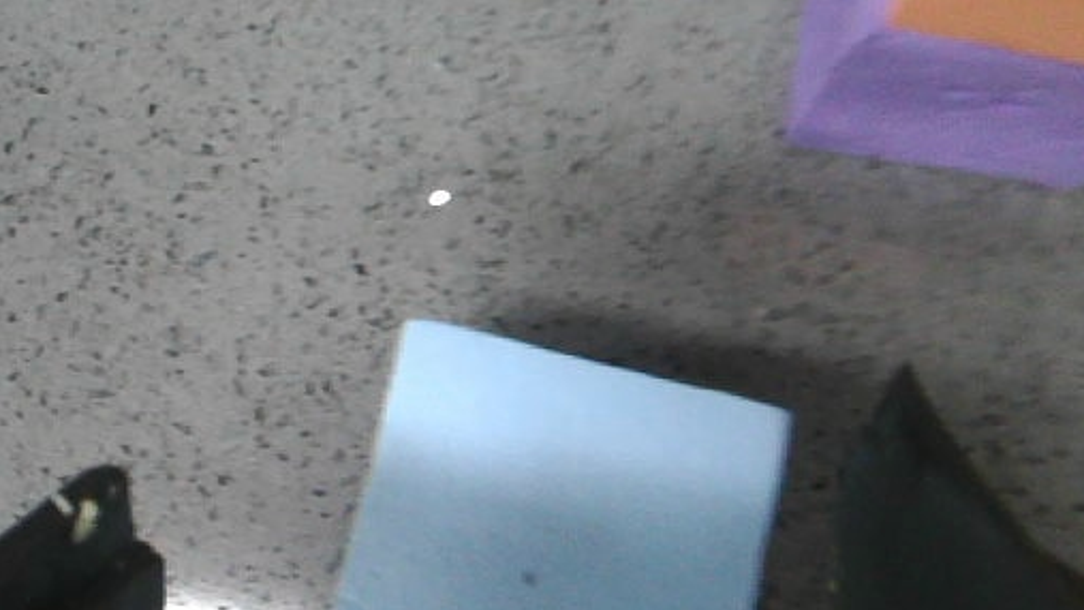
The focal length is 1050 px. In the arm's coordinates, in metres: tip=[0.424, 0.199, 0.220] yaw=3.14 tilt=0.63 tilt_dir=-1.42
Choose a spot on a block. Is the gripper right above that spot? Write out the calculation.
Block: at (561, 553)
Where the gripper would land: (525, 535)
Gap right in the image ≈ 0.005 m
Gap up in the image ≈ -0.003 m
Image right, in the arm's axes = (cos(yaw), sin(yaw)) = (cos(3.14), sin(3.14)) = (-1.000, 0.002)
Image up, in the arm's axes = (-sin(yaw), cos(yaw)) = (-0.002, -1.000)
Move = gap right × image right + gap up × image up = 0.005 × (-1.000, 0.002) + (-0.003) × (-0.002, -1.000) = (-0.005, 0.003) m
Target = tip + move = (0.424, 0.199) + (-0.005, 0.003) = (0.419, 0.202) m
Length of the move = √((-0.005)² + 0.003²) = 0.006 m
Lined up (within 0.02 m)? 0.006 < 0.02, so yes
